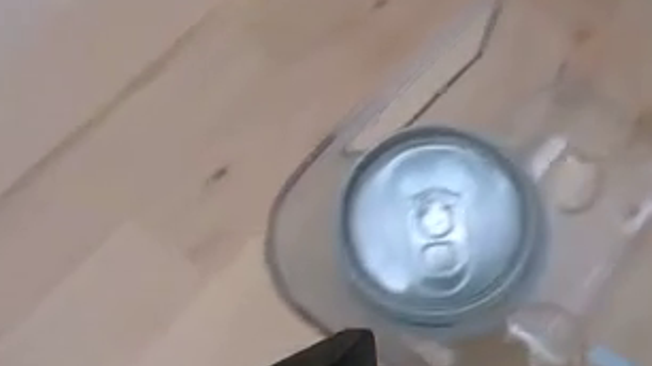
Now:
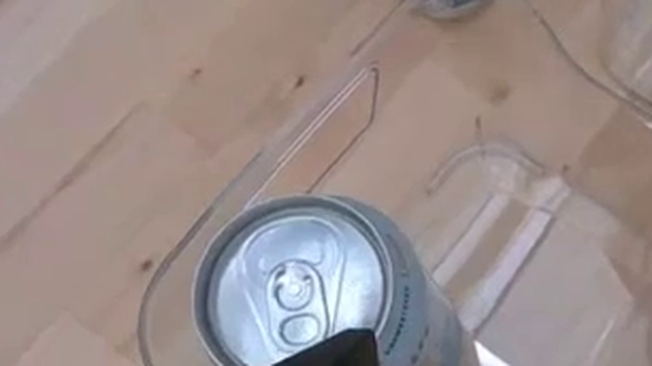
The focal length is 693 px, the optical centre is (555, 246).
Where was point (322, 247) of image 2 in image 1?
[466, 180]
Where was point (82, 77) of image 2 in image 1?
out of view
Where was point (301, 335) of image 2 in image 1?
[440, 262]
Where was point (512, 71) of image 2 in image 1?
[595, 14]
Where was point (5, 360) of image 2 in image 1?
[75, 258]
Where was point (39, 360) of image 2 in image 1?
[109, 261]
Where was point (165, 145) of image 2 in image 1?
[241, 54]
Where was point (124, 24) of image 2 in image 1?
out of view
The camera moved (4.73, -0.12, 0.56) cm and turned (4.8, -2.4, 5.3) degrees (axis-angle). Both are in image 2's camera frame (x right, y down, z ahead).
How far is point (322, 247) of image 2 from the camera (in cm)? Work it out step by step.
Match in image 1: (466, 180)
Lens distortion: small
With the camera's turn undone = (466, 180) rotated by (-4.8, 2.4, -5.3) degrees = (493, 245)
Disparity in x = 493 - 322 = 171 px
Pixels from centre = 493 - 555 = -62 px
Depth = (focal length * move right - pixels from centre * move ahead) / disparity = (693 * 4.73 - (-62) * 0.56) / 171 = (3277.89 - (-34.72)) / 171 = 3312.61 / 171 = 19.4 cm
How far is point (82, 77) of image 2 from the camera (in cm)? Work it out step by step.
Match in image 1: out of view, so can't triangulate
Estimated depth ≈ 33.6 cm
